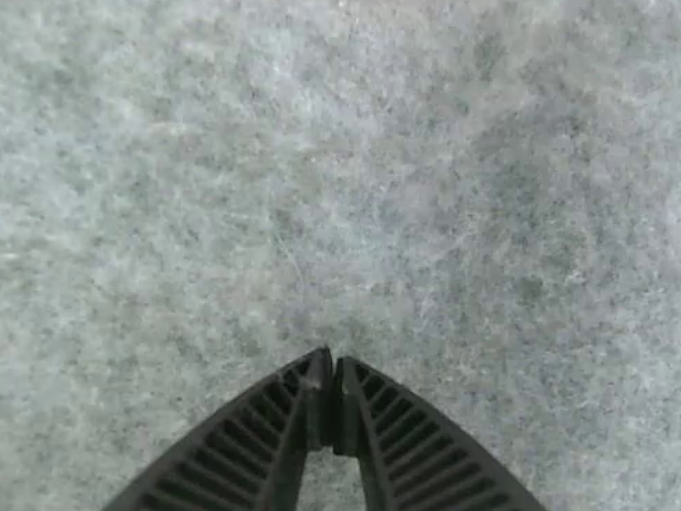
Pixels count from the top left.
- the surface at (x=339, y=39) camera depth: 0.138 metres.
- range to the surface at (x=152, y=249): 0.127 metres.
- farthest of the surface at (x=183, y=67) and the surface at (x=644, y=123): The surface at (x=644, y=123).
- the surface at (x=110, y=346) depth value: 0.125 metres.
- dist the surface at (x=644, y=123) to the surface at (x=183, y=67): 0.109 metres.
- the surface at (x=427, y=144) depth from viewpoint: 0.140 metres.
- the surface at (x=427, y=144) to the surface at (x=110, y=346) dist: 0.079 metres.
- the surface at (x=345, y=327) depth (from camera): 0.134 metres.
